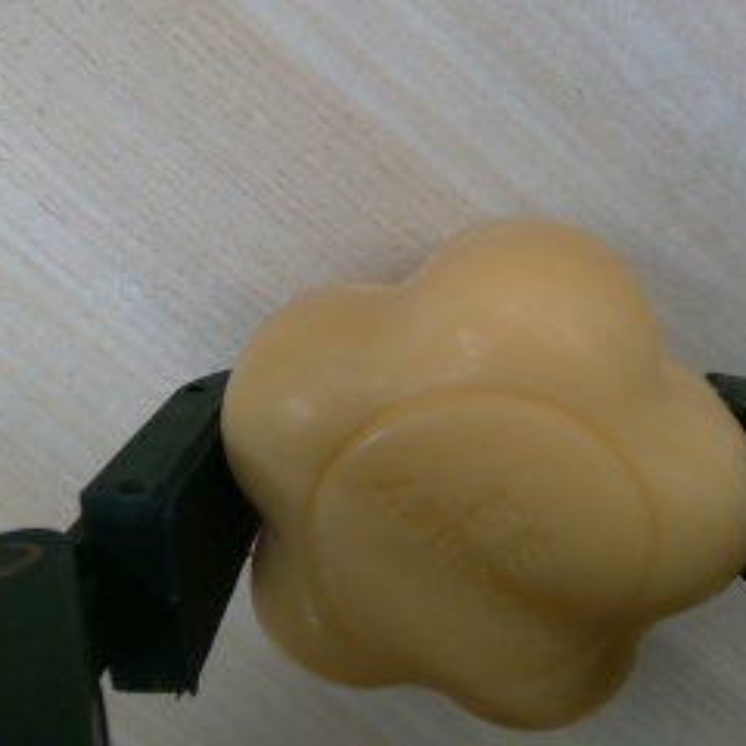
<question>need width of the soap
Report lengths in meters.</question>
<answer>0.052m</answer>
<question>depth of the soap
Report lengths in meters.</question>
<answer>0.065m</answer>
